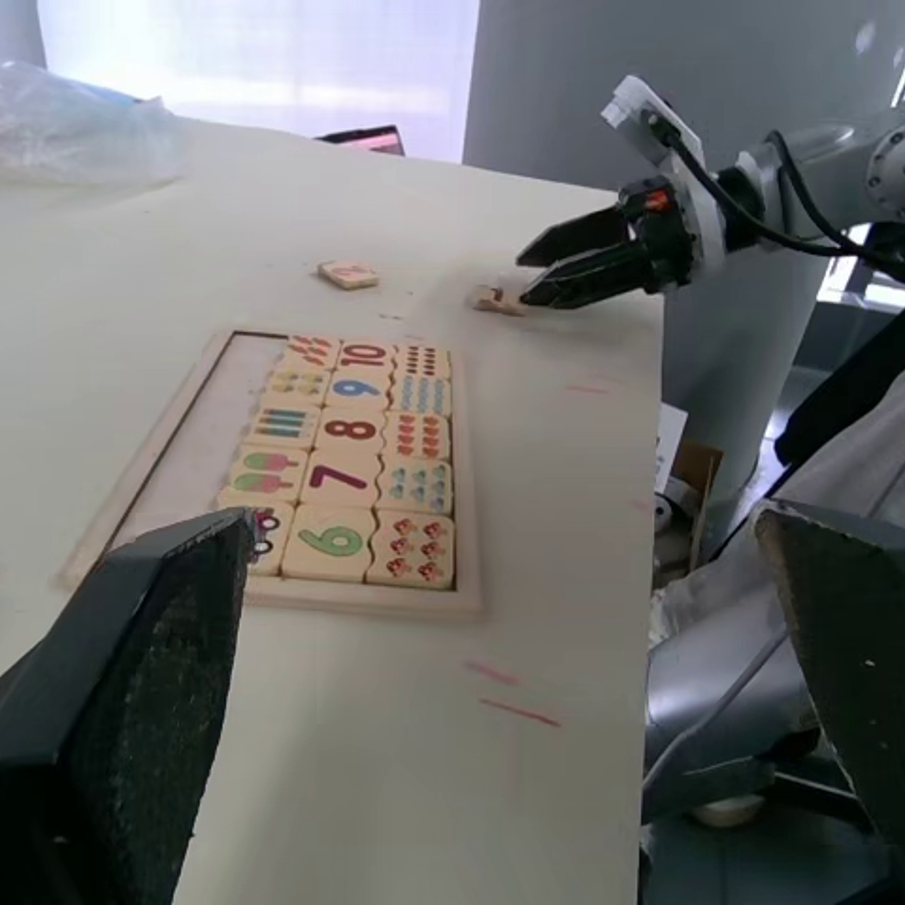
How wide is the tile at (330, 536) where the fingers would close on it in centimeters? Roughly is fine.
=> 3 centimeters
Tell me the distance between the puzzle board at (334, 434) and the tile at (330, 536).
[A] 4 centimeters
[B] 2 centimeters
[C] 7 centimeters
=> [C] 7 centimeters
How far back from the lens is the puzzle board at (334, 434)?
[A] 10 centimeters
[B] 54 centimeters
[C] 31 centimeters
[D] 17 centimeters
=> [C] 31 centimeters
